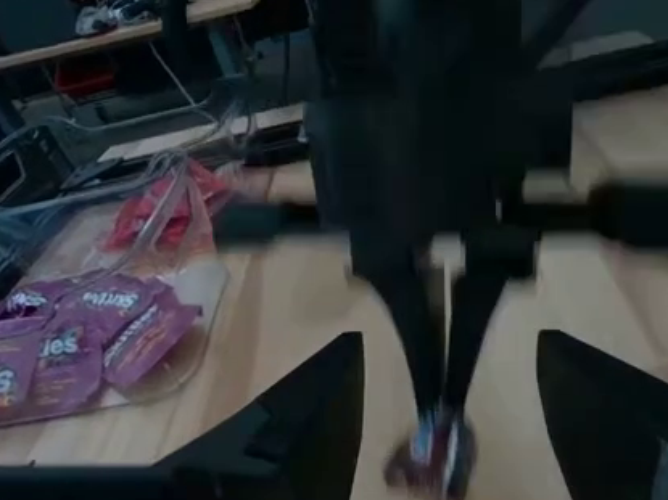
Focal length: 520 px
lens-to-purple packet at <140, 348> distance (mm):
359
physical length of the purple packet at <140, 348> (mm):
70
